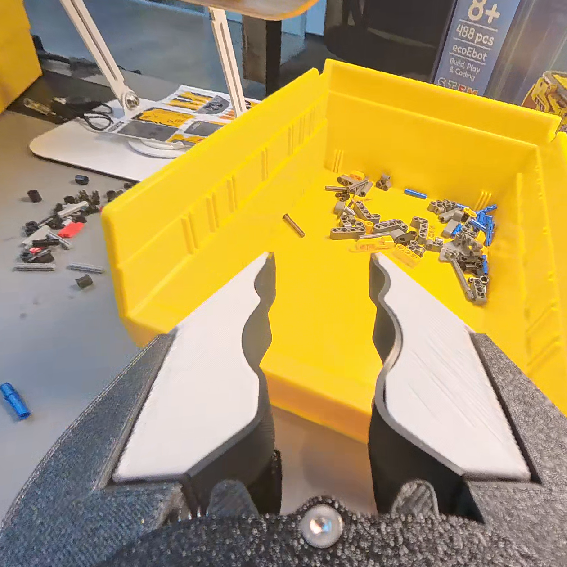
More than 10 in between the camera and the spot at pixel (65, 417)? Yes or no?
No.
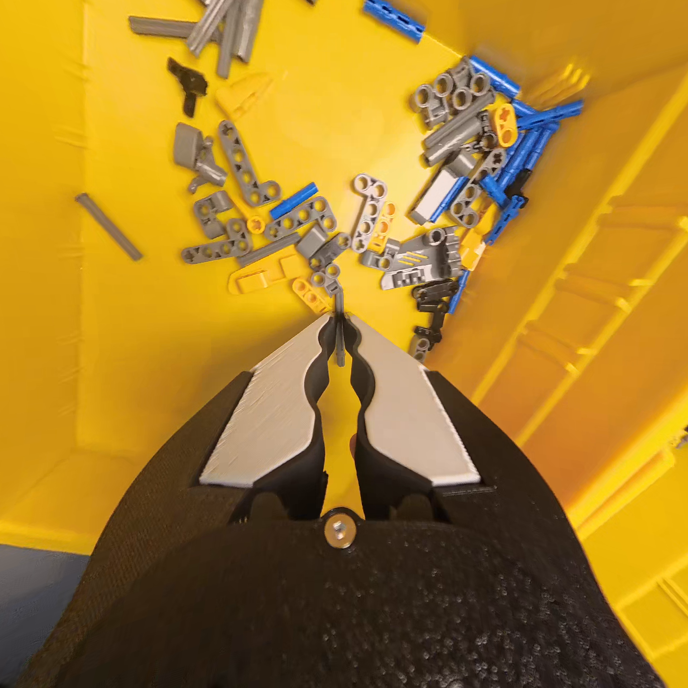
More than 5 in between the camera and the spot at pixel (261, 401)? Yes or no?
No.
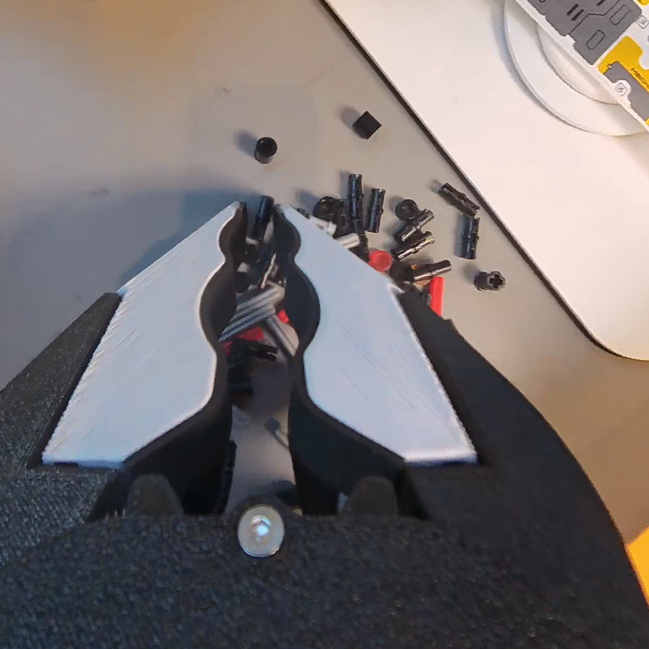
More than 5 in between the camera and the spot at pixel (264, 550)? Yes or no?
No.
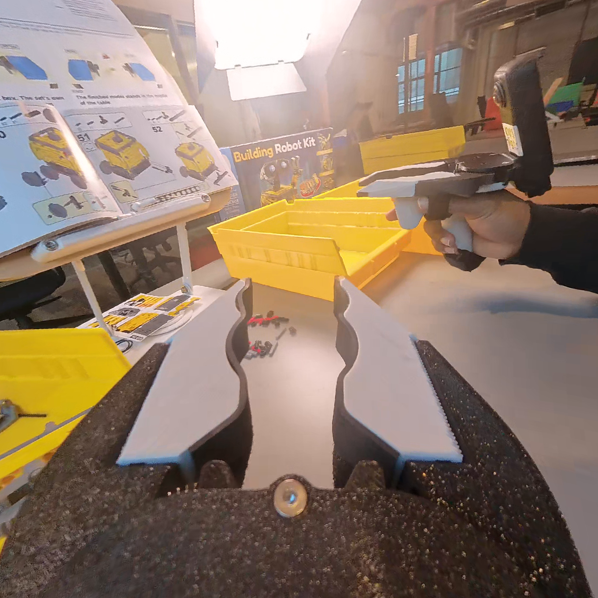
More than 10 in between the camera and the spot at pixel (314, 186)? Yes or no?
Yes.
